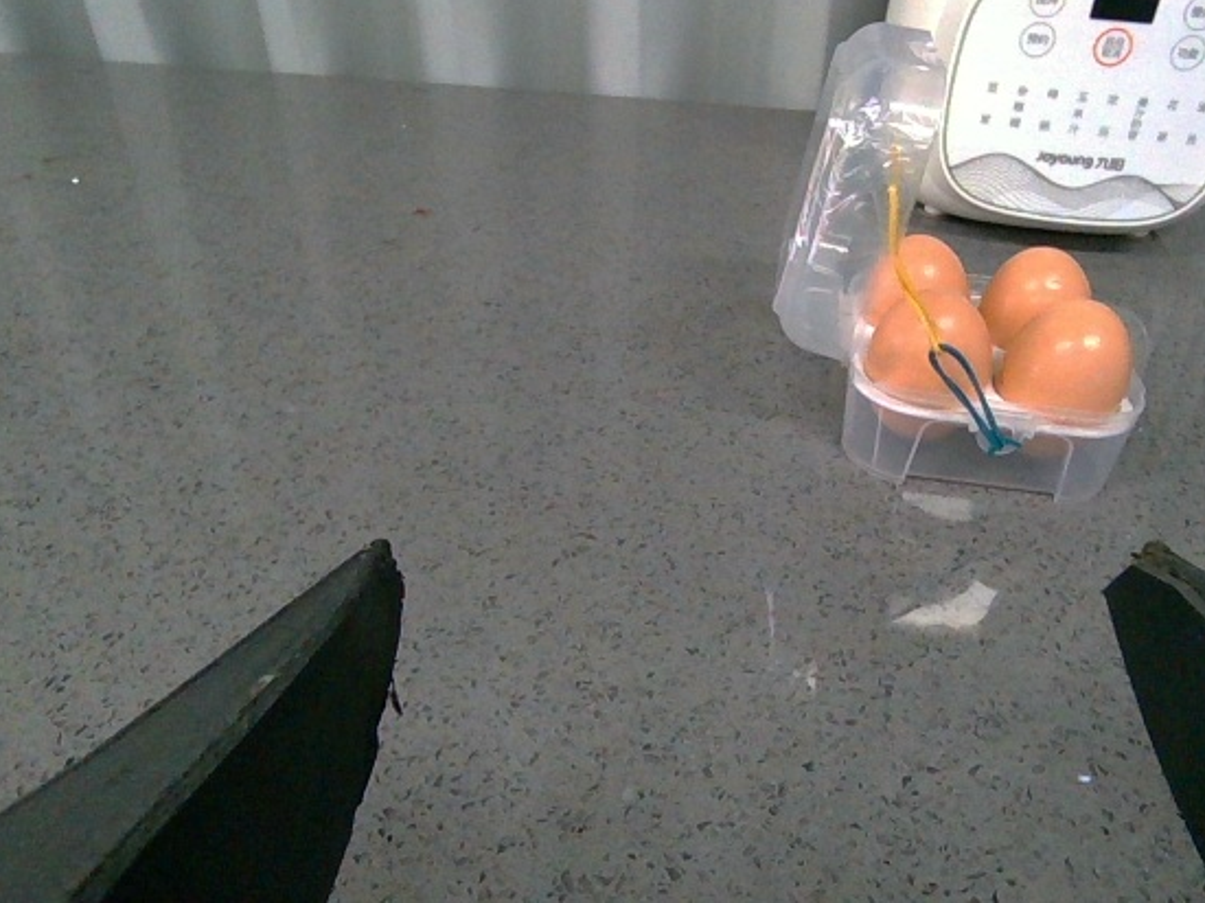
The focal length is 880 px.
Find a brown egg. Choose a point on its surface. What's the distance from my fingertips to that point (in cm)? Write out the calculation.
Where the fingertips would meet: pixel (754, 574), depth: about 10.2 cm
Brown egg: pixel (1065, 367), depth: about 29.3 cm
Ahead = object depth - fingertip depth = 29.3 - 10.2 = 19.1 cm
Right of the fingertips: about 12.1 cm
Down from the fingertips: about -2.9 cm
Straight-line distance = sqrt(ahead^2 + right^2 + down^2) = sqrt(19.1^2 + 12.1^2 + (-2.9)^2) = 22.8 cm
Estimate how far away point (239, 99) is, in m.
0.71
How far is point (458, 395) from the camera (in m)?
0.35
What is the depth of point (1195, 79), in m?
0.45
